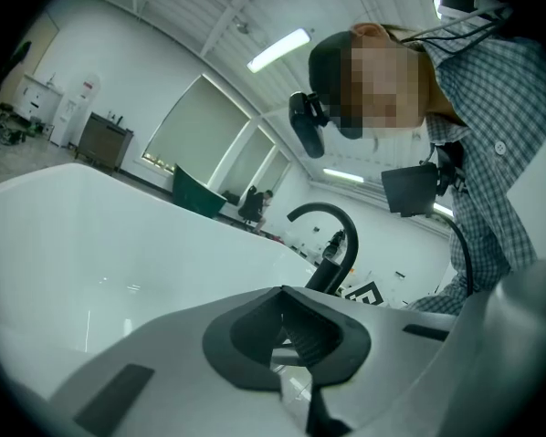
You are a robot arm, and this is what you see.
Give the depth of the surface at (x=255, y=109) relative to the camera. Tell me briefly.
Along the camera's viewing axis, the surface at (x=255, y=109) is 313.5cm out.
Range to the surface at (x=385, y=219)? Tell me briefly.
The distance from the camera to the surface at (x=385, y=219) is 349.8cm.
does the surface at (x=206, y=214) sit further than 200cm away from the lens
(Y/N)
Y
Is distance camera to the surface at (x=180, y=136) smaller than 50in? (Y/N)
N
